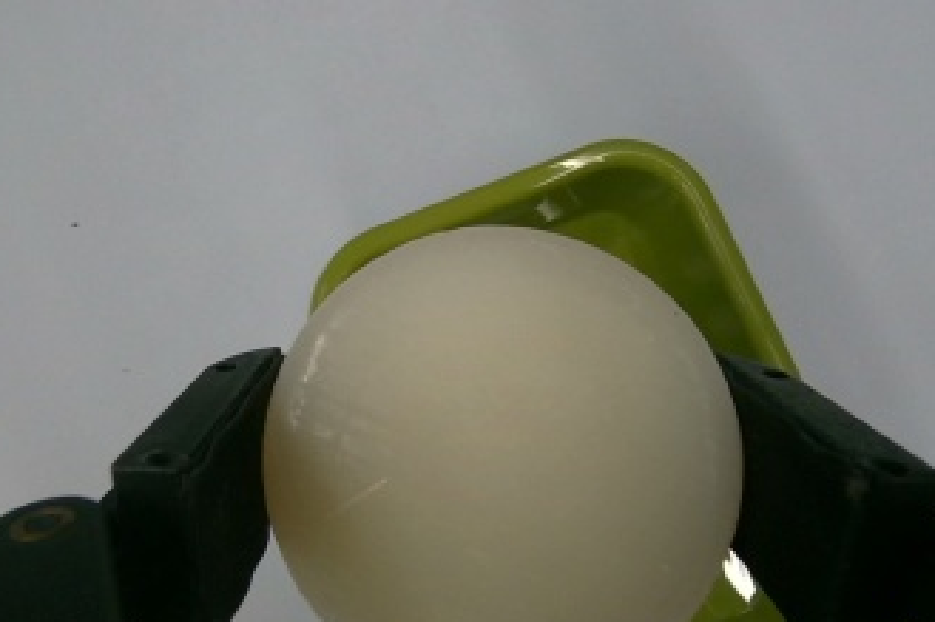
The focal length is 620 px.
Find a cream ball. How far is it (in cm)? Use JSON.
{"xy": [507, 461], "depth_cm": 7.2}
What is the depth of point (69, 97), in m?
0.183
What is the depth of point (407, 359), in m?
0.074
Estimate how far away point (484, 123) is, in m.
0.175
